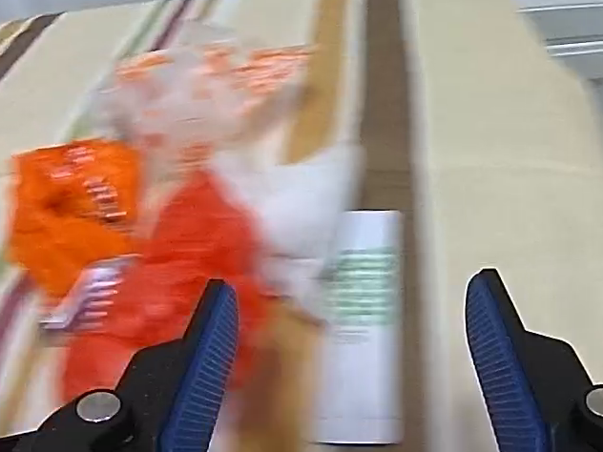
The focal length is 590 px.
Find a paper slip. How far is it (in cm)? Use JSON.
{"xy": [361, 343], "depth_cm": 17.8}
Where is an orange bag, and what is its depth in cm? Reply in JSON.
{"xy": [74, 193], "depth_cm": 20.7}
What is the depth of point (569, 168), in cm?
24.3
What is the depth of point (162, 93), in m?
0.233
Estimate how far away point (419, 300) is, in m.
0.196
